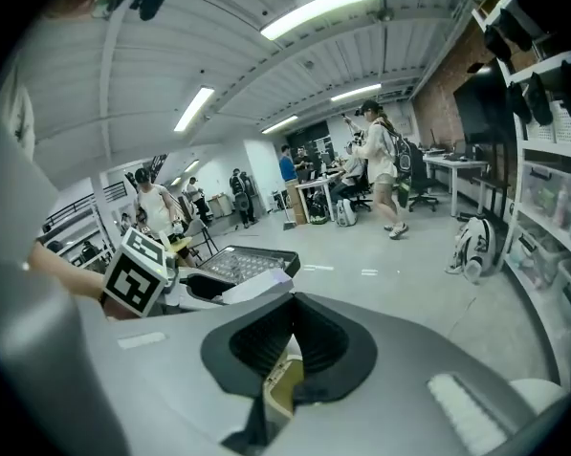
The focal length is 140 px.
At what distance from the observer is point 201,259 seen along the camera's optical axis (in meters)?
2.625

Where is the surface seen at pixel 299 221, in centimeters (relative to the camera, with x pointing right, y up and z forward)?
(27.5, 12.9, 275.1)

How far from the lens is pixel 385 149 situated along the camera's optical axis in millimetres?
1097

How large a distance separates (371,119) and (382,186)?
726 mm

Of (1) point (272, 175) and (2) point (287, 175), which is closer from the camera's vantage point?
(2) point (287, 175)

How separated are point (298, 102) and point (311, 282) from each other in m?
4.161

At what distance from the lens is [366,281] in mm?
1095

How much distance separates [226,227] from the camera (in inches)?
171.67

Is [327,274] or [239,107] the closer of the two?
[327,274]

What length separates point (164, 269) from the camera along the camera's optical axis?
13.8cm

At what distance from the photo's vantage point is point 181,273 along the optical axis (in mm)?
194

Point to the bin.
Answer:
(279,387)

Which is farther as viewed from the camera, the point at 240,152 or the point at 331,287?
the point at 240,152

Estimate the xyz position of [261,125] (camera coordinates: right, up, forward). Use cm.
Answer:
(-77.5, 313.4, 384.0)

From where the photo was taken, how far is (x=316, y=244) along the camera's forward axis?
1.939m

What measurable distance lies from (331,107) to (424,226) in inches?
149.60

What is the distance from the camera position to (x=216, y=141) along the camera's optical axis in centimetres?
381.7

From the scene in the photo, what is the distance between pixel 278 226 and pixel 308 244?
47.55 inches
